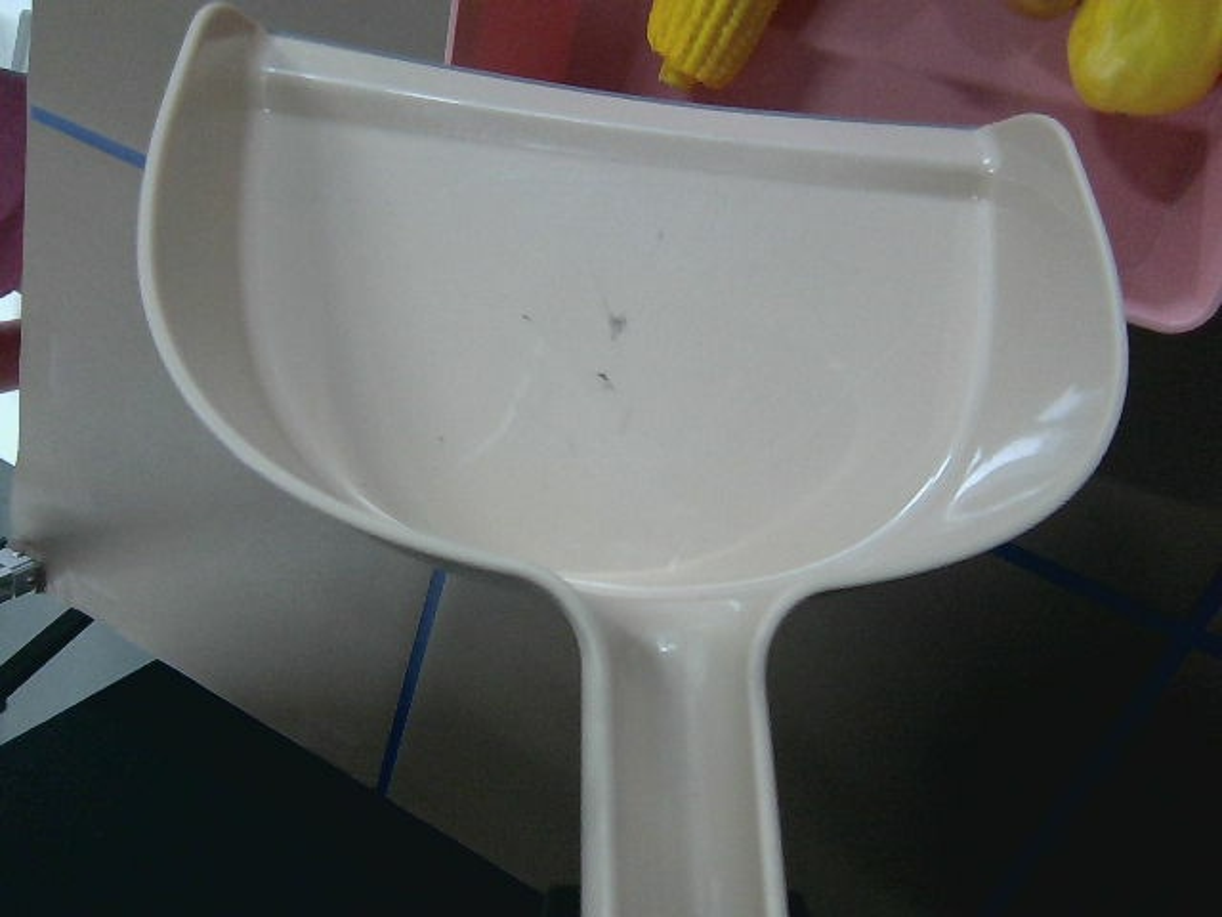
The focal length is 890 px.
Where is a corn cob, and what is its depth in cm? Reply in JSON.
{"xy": [707, 39], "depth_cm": 39.4}
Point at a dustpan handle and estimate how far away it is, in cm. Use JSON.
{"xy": [680, 835], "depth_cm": 13.4}
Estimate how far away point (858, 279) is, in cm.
23.9
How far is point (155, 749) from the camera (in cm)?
74.0
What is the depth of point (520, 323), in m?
0.23
